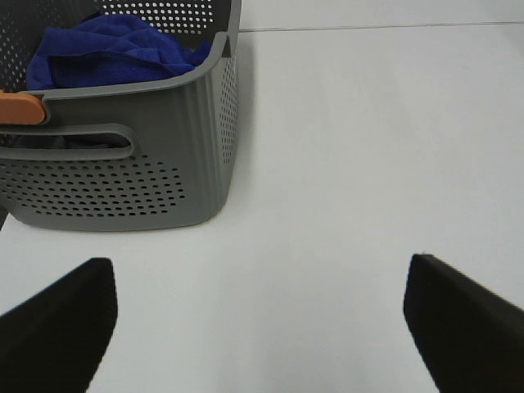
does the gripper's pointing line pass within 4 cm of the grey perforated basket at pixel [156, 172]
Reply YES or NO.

NO

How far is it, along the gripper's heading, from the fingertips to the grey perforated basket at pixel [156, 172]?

Roughly 230 mm

